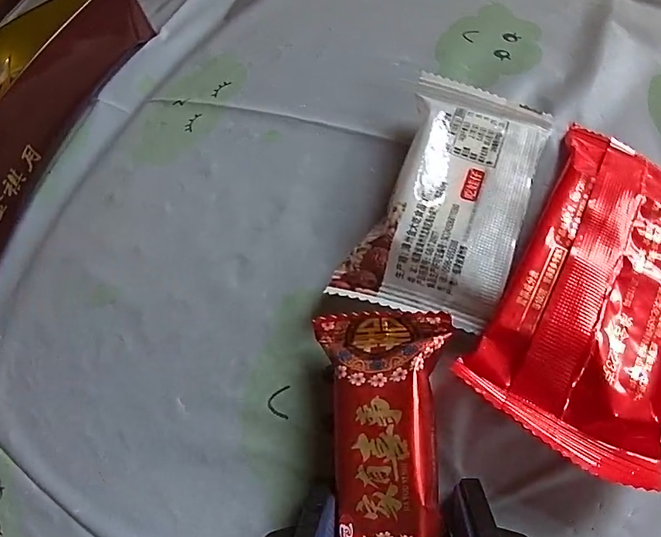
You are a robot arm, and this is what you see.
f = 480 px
From the viewpoint of this photo, pixel (391,207) is 140 mm away.
Straight-line distance, pixel (391,207) to pixel (612,148): 84 mm.
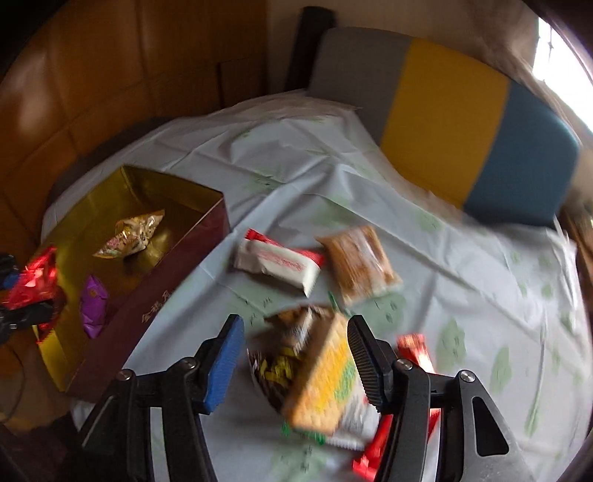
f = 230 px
From the viewpoint of this photo, pixel (217,213) is 227 mm away.
Straight-line distance, pixel (217,213) to pixel (242,99): 1247 mm.
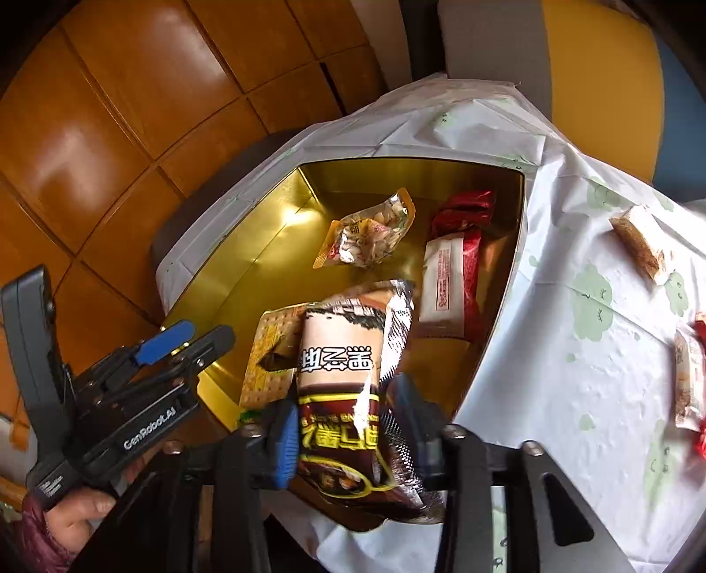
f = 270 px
From the viewpoint of this photo, pixel (215,275) is 279 mm away.
Straight-line distance, pixel (428,287) to pixel (152,288): 907 mm.
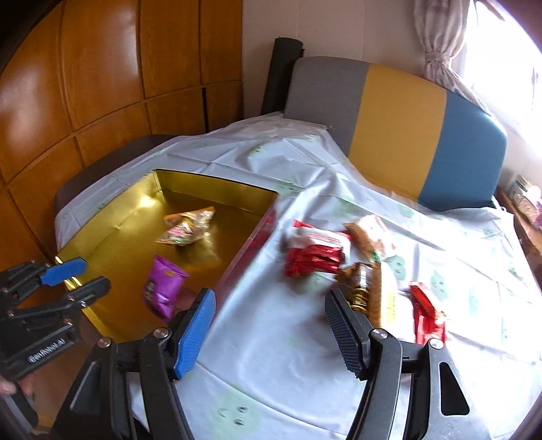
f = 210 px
From the viewpoint of this photo, pixel (187,314) is 87 mm away.
Straight-line distance, pixel (312,102) to pixel (210,141): 568 mm.
